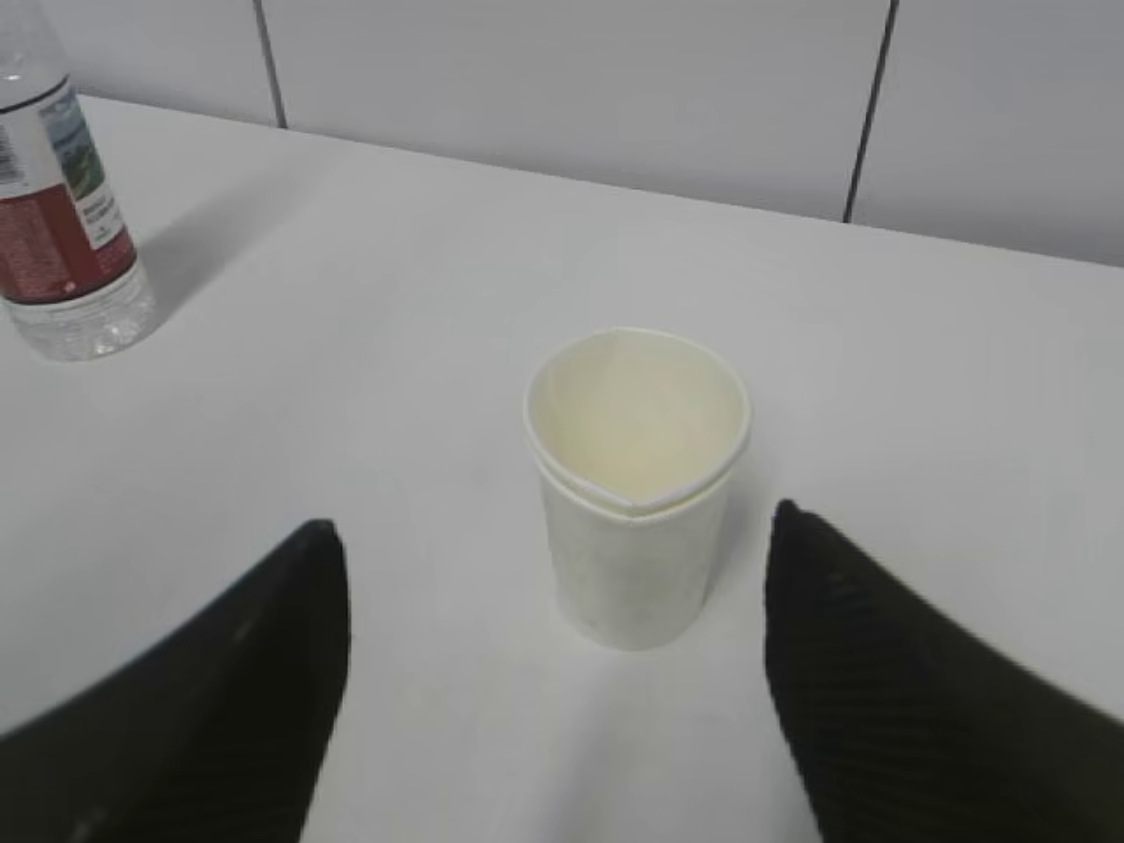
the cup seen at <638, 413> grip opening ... 61 millimeters
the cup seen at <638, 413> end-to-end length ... 106 millimeters
